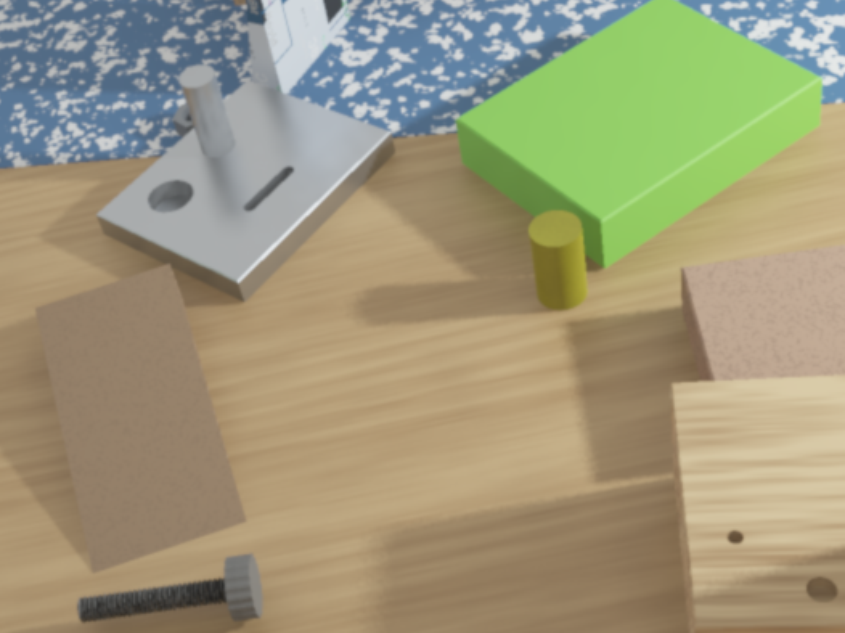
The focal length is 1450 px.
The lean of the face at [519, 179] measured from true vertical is 0 deg.
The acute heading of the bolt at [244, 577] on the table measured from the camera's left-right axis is 5 deg.
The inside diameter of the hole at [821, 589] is 7 millimeters.
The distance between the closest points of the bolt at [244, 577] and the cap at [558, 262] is 138 millimeters.
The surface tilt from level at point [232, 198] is 0 deg.
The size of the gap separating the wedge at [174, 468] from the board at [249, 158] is 10 millimeters.
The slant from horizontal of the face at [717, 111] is 0 deg.
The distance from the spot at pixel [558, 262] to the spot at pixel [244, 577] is 150 millimeters.
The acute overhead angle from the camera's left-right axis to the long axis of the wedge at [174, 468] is 72 deg.
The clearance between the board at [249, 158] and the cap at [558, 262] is 90 millimeters.
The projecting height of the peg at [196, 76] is 36 millimeters.
